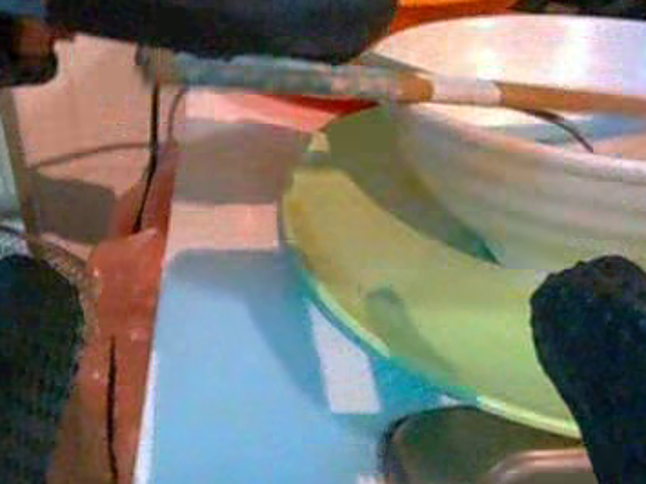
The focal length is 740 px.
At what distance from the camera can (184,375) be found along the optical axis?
0.709 feet

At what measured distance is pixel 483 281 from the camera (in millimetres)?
234

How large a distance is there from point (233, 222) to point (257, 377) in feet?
0.298

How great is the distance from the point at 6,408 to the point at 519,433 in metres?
0.144

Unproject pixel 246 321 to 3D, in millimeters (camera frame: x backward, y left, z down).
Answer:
(-237, 26, 26)

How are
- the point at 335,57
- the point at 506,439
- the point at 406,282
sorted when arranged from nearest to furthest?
the point at 335,57 → the point at 506,439 → the point at 406,282

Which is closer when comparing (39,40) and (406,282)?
(39,40)

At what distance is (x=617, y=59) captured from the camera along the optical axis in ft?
0.949

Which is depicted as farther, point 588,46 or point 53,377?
point 588,46

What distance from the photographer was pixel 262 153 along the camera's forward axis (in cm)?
34.7

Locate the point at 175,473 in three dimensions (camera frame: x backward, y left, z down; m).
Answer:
(-0.185, 0.038, 0.059)

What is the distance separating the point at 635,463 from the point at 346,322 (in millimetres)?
128

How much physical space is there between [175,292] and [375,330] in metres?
0.082

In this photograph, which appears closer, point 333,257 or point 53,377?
point 53,377

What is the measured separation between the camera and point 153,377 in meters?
0.216

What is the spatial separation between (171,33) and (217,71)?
0.66 inches

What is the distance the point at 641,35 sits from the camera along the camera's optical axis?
0.951 ft

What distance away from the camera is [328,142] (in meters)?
0.308

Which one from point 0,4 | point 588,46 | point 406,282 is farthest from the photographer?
point 588,46

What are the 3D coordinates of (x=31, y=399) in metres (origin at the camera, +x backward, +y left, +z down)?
(-0.079, 0.032, 0.017)

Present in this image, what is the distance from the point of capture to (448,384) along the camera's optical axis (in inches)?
7.19

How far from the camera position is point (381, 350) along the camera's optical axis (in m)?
0.197

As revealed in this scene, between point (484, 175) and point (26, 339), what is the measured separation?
0.152 meters
